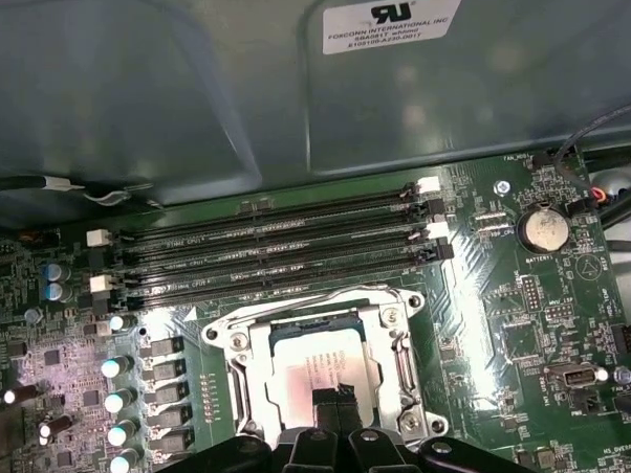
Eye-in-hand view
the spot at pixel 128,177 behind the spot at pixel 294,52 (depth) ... 6.7 centimetres
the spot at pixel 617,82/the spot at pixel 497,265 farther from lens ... the spot at pixel 497,265
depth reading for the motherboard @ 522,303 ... 19.3 centimetres
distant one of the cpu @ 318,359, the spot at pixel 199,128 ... the cpu @ 318,359
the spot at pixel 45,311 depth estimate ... 19.1 centimetres
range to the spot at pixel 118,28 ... 8.3 centimetres
